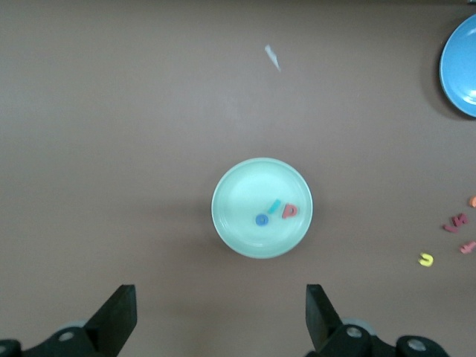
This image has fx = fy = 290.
Work out the camera-relative left/right, up/down and forward/back move that takes the blue plate at (458, 57) to the spot where the green plate at (262, 202) is.
(1) 38 cm left, 28 cm up, 3 cm forward (2) 38 cm right, 28 cm down, 3 cm forward (3) 38 cm right, 28 cm up, 3 cm forward (4) 38 cm left, 28 cm down, 3 cm forward
=> 4
Given a 47 cm finger opening, is the green plate at (262, 202) too wide?
(1) Yes (2) No
=> 2
